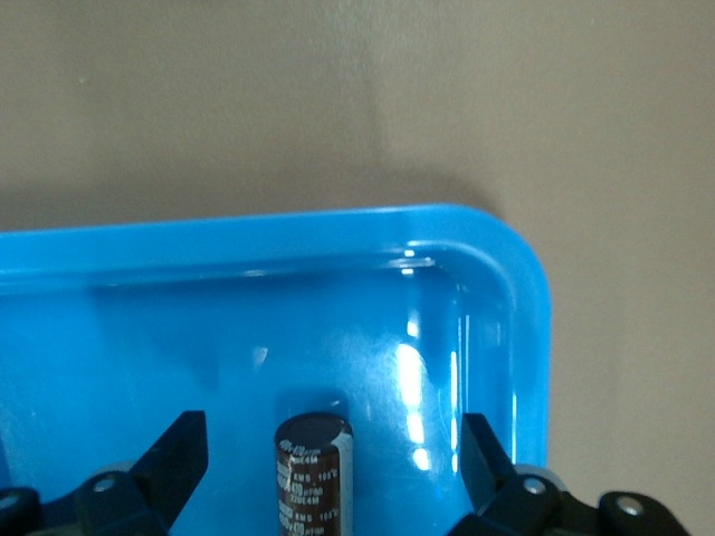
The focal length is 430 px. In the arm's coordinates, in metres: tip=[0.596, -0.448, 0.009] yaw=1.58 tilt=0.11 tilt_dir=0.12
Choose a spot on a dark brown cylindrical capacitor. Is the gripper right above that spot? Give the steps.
Dark brown cylindrical capacitor: at (314, 441)
Where the gripper would land: (333, 436)
Error right in the picture ≈ -0.007 m
Error up in the picture ≈ 0.002 m
Picture right, in the arm's axes = (cos(yaw), sin(yaw)) = (cos(1.58), sin(1.58)) = (-0.009, 1.000)
Picture up, in the arm's axes = (-sin(yaw), cos(yaw)) = (-1.000, -0.009)
Move = error right · picture right + error up · picture up = -0.007 · (-0.009, 1.000) + 0.002 · (-1.000, -0.009) = (-0.002, -0.007) m
New position = tip + move = (0.596, -0.448) + (-0.002, -0.007) = (0.594, -0.455) m
Length of the move = √((-0.002)² + (-0.007)²) = 0.007 m
Lined up (within 0.02 m)? 0.007 < 0.02, so yes
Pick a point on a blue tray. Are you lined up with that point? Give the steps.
Blue tray: at (398, 321)
Where the gripper would land: (333, 436)
Error right in the picture ≈ 0.026 m
Error up in the picture ≈ 0.041 m
Picture right, in the arm's axes = (cos(yaw), sin(yaw)) = (cos(1.58), sin(1.58)) = (-0.009, 1.000)
Picture up, in the arm's axes = (-sin(yaw), cos(yaw)) = (-1.000, -0.009)
Move = error right · picture right + error up · picture up = 0.026 · (-0.009, 1.000) + 0.041 · (-1.000, -0.009) = (-0.041, 0.026) m
New position = tip + move = (0.596, -0.448) + (-0.041, 0.026) = (0.555, -0.422) m
Length of the move = √((-0.041)² + 0.026²) = 0.049 m
Lined up (within 0.02 m)? 0.049 ≥ 0.02, so no
